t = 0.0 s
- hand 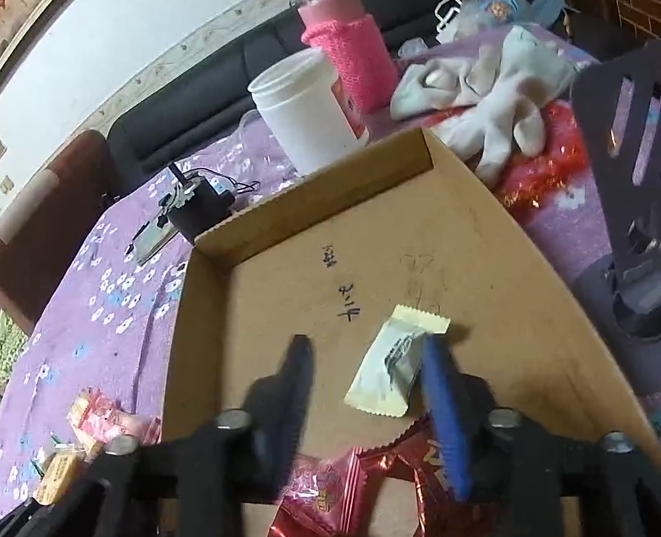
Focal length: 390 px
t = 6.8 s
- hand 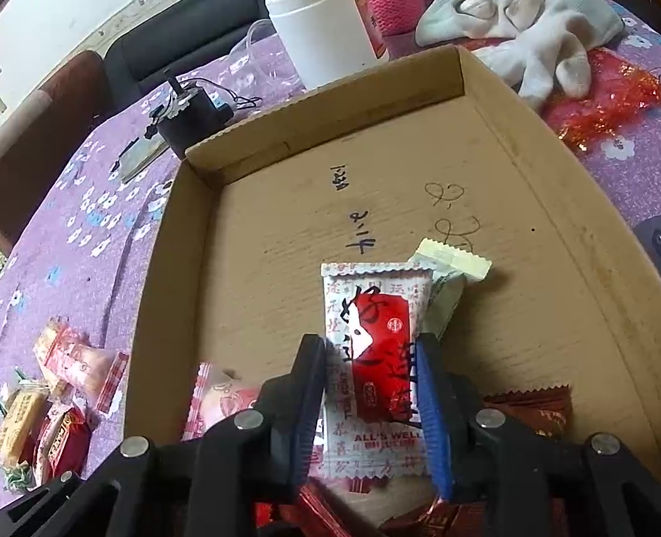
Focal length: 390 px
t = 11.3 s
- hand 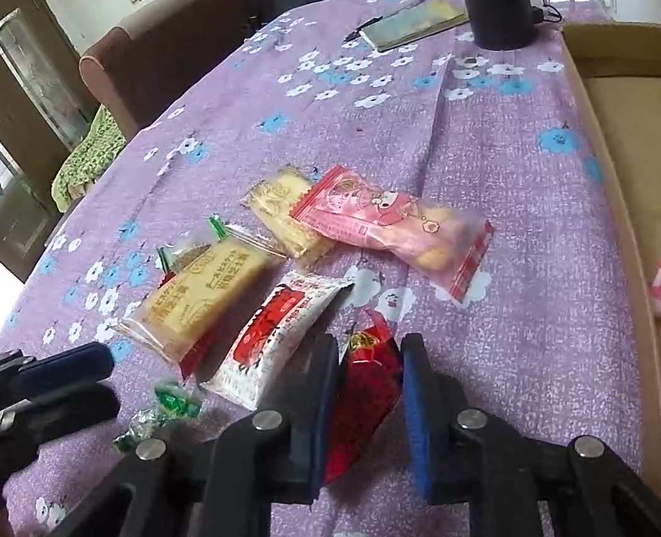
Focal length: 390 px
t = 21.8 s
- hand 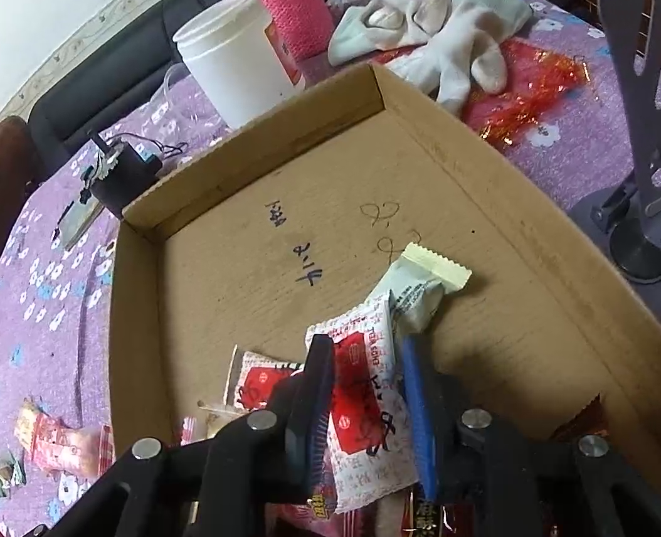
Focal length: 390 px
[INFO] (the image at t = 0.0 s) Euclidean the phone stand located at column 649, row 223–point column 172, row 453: 16 centimetres.
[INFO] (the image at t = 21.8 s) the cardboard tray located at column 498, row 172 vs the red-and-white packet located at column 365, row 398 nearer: The red-and-white packet.
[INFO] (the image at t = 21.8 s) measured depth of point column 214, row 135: 34 centimetres.
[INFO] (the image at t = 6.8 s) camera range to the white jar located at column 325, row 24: 26 centimetres.
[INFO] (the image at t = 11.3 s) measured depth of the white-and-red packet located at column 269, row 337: 16 centimetres.
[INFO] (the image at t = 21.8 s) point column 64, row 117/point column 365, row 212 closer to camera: Point column 365, row 212.
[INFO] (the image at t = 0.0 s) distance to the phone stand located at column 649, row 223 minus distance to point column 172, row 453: 2 centimetres.
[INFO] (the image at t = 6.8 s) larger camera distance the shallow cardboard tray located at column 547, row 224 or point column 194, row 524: The shallow cardboard tray located at column 547, row 224.
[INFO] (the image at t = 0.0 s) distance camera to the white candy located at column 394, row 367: 17 centimetres.
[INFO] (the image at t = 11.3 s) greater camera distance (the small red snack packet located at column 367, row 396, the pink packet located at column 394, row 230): The pink packet.
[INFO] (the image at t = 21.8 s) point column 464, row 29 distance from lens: 21 centimetres.
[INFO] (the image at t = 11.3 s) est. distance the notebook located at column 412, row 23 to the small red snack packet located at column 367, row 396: 38 centimetres.
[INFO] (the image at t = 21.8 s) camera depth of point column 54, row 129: 123 centimetres.
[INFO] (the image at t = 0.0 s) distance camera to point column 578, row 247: 18 centimetres.
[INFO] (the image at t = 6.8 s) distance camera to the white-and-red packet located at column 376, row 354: 12 centimetres.
